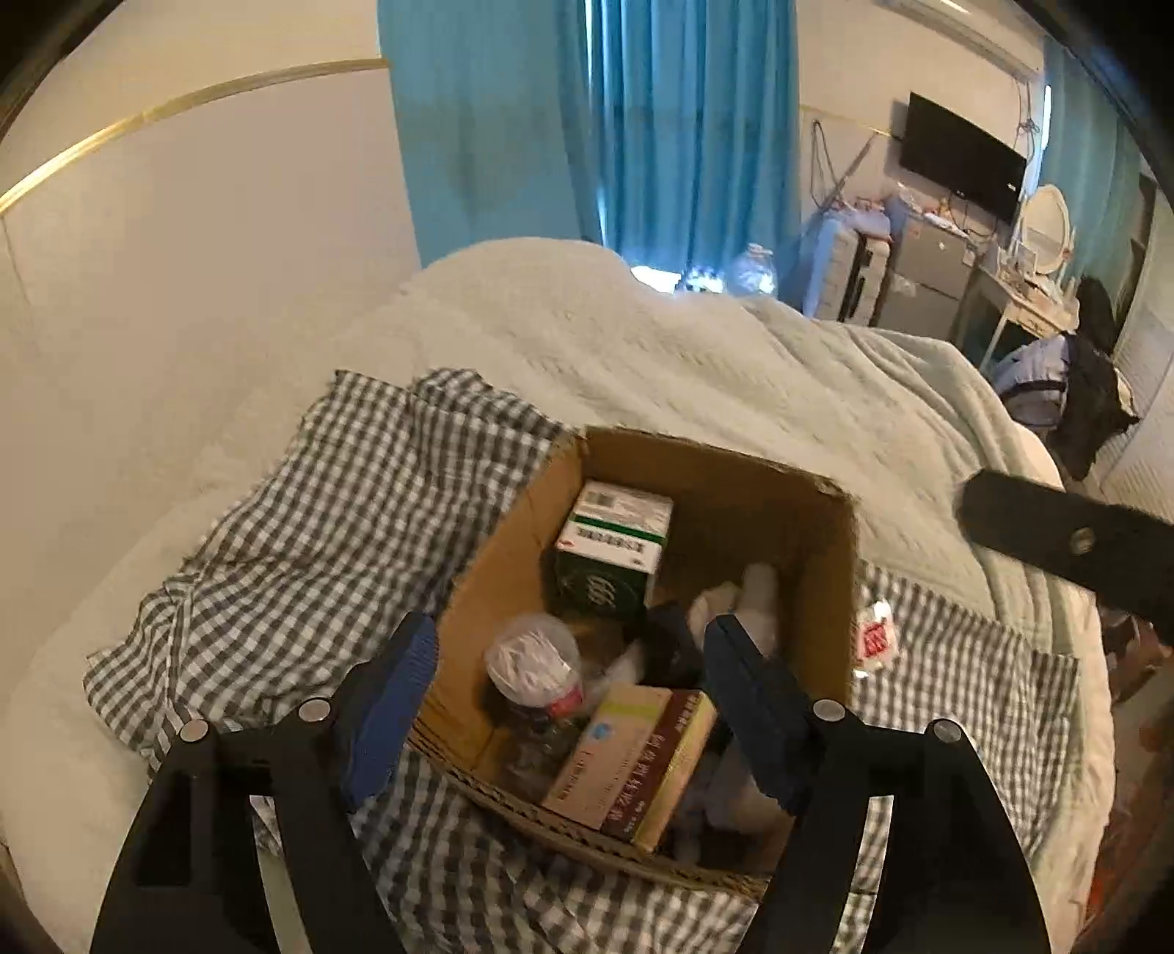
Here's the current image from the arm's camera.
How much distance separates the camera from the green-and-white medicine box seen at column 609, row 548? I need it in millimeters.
The camera is 331 mm from the green-and-white medicine box seen at column 609, row 548.
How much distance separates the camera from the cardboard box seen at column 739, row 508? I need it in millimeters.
The camera is 340 mm from the cardboard box seen at column 739, row 508.
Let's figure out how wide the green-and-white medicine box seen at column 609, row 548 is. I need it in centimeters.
Close to 7.7 cm.
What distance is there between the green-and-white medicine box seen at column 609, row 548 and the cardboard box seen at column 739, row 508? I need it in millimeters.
That's roughly 109 mm.
